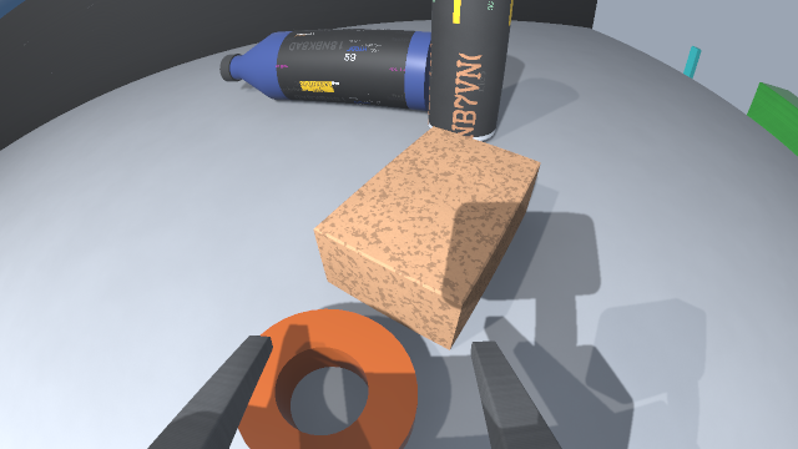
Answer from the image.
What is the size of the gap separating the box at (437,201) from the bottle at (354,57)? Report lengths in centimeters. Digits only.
6.9
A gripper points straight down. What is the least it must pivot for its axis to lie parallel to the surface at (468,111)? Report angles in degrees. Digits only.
0
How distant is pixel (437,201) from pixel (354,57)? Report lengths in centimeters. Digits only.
16.4
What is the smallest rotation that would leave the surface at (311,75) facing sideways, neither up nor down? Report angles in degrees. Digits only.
4
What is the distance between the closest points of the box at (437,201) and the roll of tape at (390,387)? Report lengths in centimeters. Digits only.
1.3
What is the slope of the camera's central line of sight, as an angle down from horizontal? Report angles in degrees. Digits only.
45
